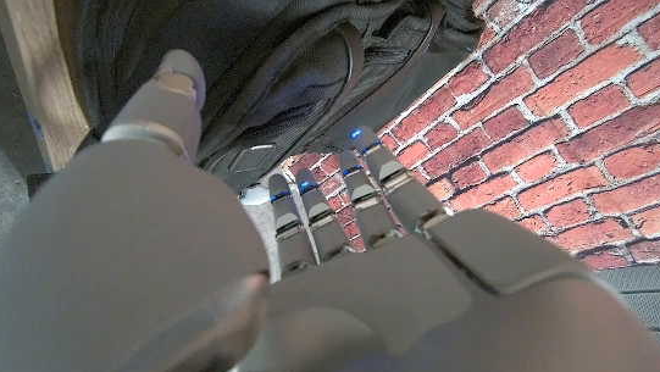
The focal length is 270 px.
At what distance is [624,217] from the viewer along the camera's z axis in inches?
26.01

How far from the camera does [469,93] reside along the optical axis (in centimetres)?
71.3

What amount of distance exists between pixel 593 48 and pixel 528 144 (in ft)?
0.680

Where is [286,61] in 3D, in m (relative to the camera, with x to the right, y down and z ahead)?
(-0.027, -0.069, 0.162)

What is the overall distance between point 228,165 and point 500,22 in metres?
0.667

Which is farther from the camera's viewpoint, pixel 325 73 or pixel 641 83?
pixel 641 83

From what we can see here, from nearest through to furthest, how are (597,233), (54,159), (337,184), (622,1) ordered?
(54,159) < (622,1) < (597,233) < (337,184)

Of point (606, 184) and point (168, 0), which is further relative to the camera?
point (606, 184)

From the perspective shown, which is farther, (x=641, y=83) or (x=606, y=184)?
(x=606, y=184)

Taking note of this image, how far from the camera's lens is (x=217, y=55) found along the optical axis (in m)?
0.170

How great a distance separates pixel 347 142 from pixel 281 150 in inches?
9.89

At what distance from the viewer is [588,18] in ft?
1.800

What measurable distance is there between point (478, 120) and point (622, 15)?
0.933 ft

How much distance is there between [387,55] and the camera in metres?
0.285

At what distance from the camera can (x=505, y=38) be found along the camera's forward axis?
62.4 cm

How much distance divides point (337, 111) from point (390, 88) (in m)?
0.130

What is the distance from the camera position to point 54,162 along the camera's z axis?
30.5 cm

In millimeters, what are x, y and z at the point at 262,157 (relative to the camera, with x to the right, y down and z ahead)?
(-71, -27, 281)

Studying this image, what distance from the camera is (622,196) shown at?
0.645 meters

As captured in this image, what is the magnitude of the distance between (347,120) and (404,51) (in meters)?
0.152

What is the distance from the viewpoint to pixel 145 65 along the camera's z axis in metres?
0.173

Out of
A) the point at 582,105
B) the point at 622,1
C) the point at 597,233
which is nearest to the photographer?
the point at 622,1

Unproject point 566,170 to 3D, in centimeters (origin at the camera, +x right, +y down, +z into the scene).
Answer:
(56.7, -3.5, 68.0)
